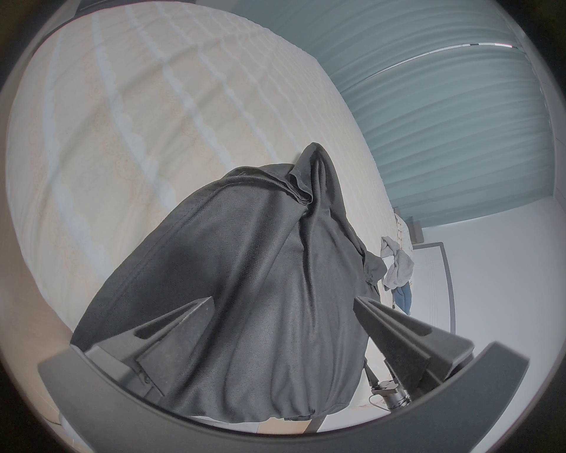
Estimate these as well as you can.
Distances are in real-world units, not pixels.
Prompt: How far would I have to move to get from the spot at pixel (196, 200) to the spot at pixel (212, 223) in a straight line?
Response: 2.4 centimeters

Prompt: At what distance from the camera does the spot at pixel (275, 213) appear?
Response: 17.6 centimeters

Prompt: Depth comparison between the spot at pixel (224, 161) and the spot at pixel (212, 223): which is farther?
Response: The spot at pixel (224, 161)

